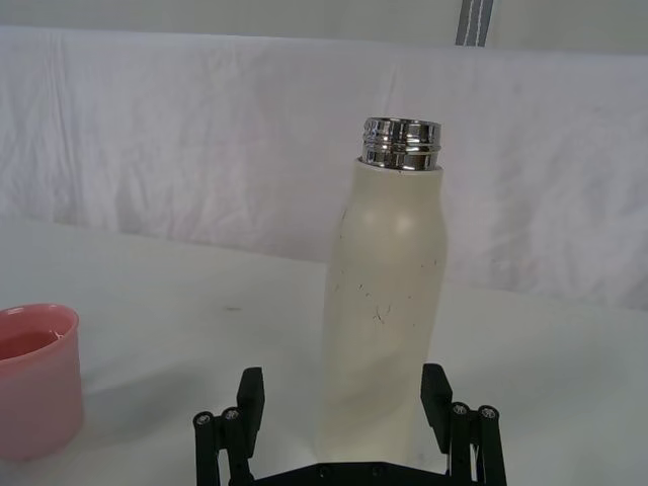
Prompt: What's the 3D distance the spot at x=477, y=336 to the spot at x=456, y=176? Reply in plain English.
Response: The spot at x=477, y=336 and the spot at x=456, y=176 are 244 mm apart.

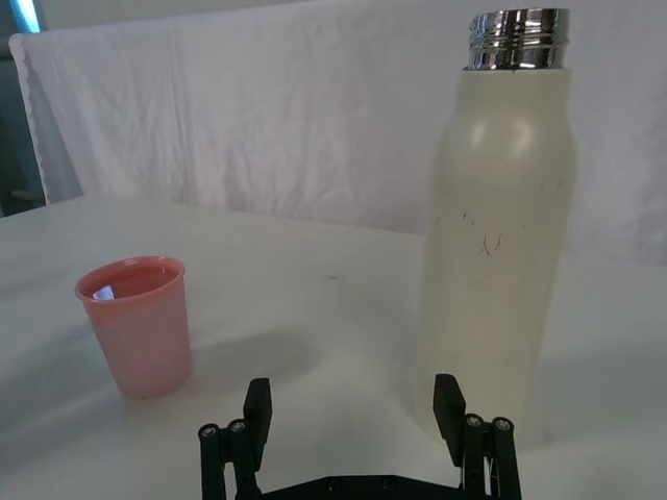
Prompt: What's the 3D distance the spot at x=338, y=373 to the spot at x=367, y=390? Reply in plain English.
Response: The spot at x=338, y=373 and the spot at x=367, y=390 are 28 mm apart.

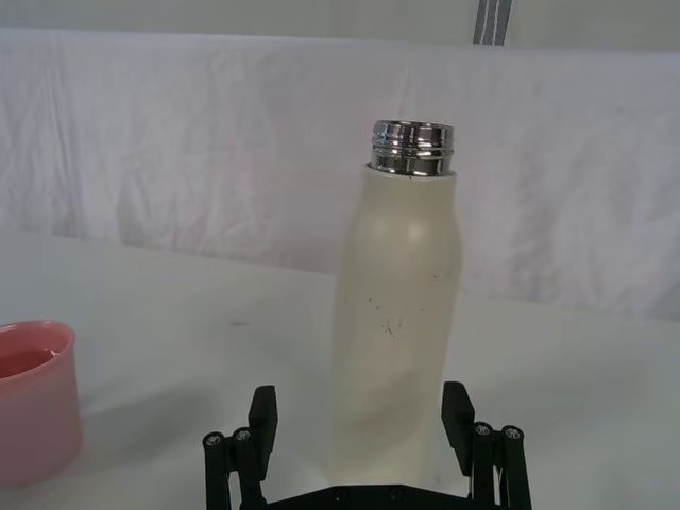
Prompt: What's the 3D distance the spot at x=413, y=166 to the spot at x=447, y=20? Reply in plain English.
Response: The spot at x=413, y=166 and the spot at x=447, y=20 are 655 mm apart.

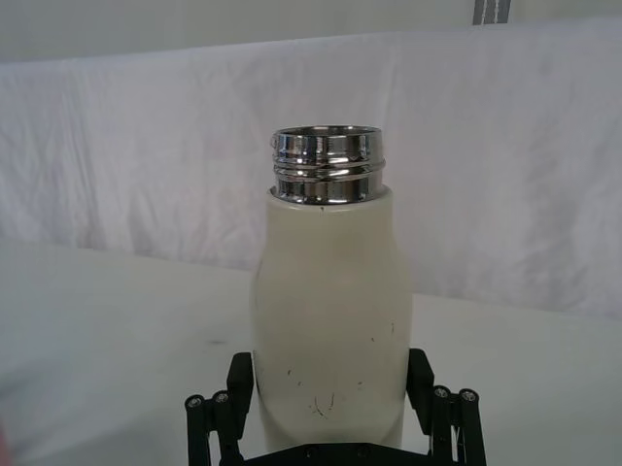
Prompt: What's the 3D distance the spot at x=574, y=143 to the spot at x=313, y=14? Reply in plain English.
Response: The spot at x=574, y=143 and the spot at x=313, y=14 are 501 mm apart.

